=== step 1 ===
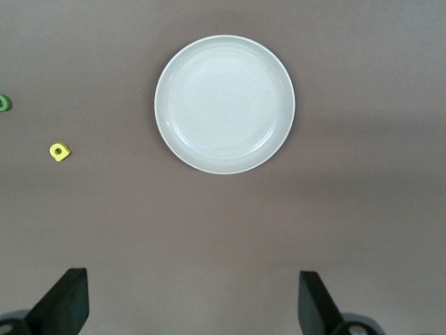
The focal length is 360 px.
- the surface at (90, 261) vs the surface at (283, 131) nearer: the surface at (283, 131)
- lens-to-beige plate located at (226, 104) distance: 52.0 cm
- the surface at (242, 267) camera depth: 61.7 cm
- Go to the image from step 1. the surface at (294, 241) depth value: 60.2 cm
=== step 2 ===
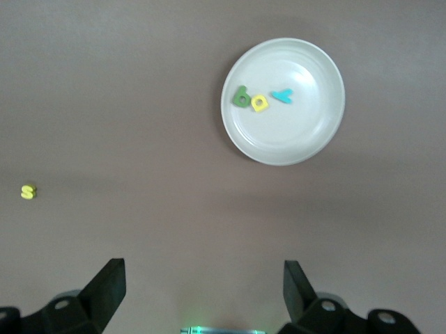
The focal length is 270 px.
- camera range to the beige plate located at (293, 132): 46.3 cm
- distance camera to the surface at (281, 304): 58.6 cm
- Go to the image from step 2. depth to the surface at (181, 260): 54.0 cm
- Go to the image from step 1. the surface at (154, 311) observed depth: 64.6 cm
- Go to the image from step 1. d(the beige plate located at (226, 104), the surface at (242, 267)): 28.0 cm
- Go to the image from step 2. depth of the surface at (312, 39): 42.3 cm
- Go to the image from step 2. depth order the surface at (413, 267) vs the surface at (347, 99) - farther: the surface at (413, 267)
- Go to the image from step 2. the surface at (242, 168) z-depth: 48.4 cm
